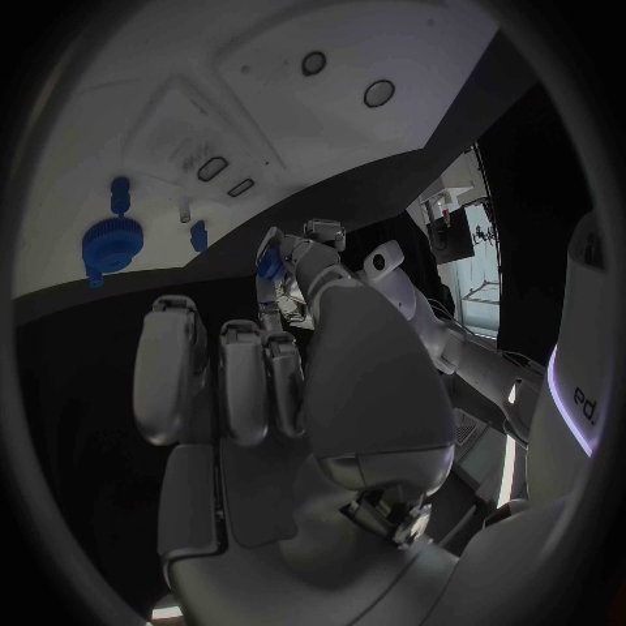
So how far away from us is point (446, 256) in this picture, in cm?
~121.2 cm.
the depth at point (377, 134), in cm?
~12.1 cm.
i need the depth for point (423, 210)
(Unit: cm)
~125.5 cm.
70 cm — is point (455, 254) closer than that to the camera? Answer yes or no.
No.
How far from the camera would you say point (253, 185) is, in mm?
~144 mm.
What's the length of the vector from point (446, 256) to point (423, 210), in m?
~0.379 m.
